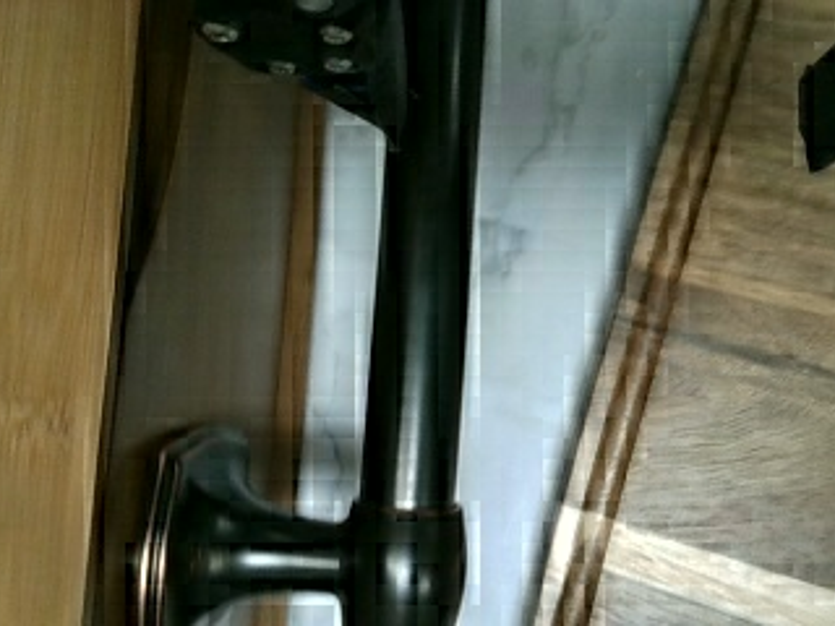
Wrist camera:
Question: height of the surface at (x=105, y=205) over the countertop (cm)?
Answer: 12

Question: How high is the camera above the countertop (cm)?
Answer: 25

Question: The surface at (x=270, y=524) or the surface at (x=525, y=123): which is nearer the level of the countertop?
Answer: surface at (x=525, y=123)

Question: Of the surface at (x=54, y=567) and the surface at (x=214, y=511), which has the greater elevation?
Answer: surface at (x=54, y=567)

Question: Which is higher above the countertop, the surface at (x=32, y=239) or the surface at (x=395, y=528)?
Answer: surface at (x=32, y=239)

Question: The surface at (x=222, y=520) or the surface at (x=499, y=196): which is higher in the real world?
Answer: surface at (x=222, y=520)

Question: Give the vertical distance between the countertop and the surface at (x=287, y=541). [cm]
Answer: 8

